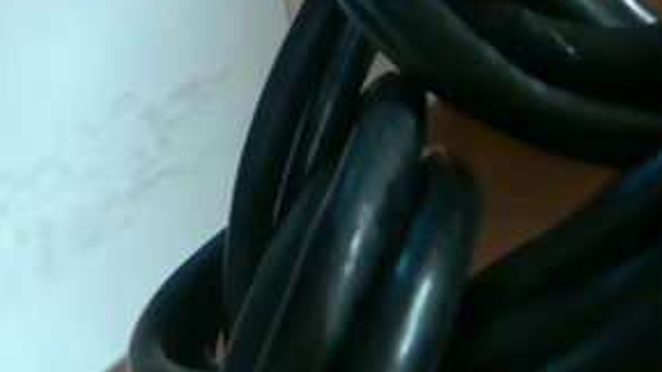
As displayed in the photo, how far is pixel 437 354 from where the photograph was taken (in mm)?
75

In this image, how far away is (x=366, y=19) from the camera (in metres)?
0.092

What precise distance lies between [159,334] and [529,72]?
0.187 ft

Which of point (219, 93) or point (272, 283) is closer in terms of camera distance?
point (272, 283)

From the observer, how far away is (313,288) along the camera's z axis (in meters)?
0.076

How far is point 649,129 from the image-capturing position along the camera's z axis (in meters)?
0.085

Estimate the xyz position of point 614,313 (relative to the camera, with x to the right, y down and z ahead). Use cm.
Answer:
(2.7, 1.2, 7.5)

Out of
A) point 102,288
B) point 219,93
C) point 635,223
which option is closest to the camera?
point 635,223

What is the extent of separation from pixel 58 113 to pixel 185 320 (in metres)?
0.494

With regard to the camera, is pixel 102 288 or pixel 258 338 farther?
pixel 102 288

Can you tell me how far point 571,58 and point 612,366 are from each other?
3.4 cm

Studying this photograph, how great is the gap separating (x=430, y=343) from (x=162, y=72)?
0.579 m

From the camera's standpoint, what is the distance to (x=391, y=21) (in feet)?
0.295

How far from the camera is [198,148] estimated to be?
670 mm

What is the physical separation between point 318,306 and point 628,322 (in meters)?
0.030

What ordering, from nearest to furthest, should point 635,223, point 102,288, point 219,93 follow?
point 635,223
point 102,288
point 219,93

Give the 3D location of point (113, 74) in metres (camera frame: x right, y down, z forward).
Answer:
(-0.175, -0.090, 0.584)

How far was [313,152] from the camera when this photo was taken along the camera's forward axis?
0.317 feet

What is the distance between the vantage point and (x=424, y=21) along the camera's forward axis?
0.291ft

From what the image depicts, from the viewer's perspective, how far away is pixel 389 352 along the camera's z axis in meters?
0.073

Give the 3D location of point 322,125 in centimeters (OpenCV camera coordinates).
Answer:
(-0.1, -0.8, 9.7)

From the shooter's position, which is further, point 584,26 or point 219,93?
point 219,93
